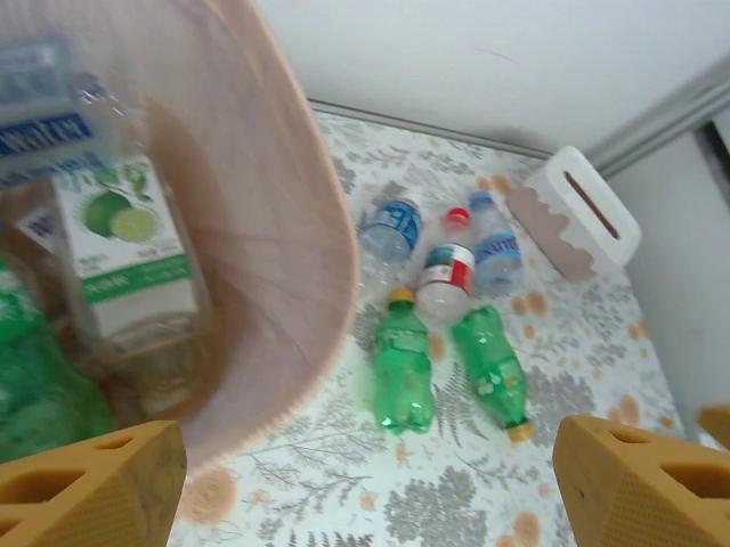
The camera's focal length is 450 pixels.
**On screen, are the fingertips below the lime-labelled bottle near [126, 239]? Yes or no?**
Yes

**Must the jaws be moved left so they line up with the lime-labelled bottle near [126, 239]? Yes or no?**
Yes

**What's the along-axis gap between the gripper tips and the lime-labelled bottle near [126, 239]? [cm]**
15.7

